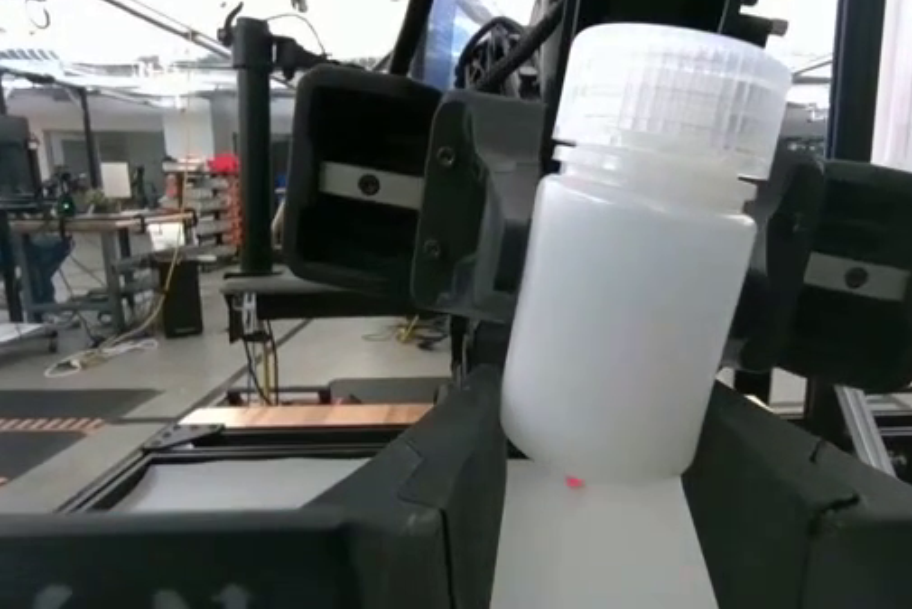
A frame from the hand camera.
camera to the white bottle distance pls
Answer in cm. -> ~7.0 centimeters
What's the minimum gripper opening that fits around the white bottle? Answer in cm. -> ~2.9 centimeters
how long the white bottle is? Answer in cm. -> ~5.8 centimeters
